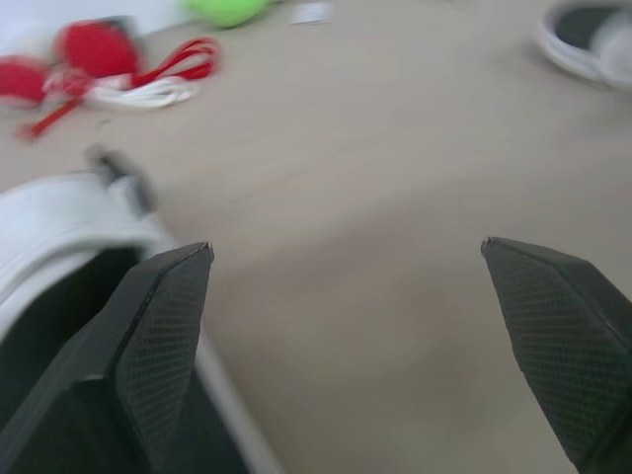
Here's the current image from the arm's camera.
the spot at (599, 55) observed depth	24.8 centimeters
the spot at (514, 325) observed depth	8.8 centimeters
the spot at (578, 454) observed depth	6.7 centimeters
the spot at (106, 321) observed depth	6.2 centimeters
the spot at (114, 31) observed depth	34.3 centimeters
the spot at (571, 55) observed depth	26.0 centimeters
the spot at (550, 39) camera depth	27.2 centimeters
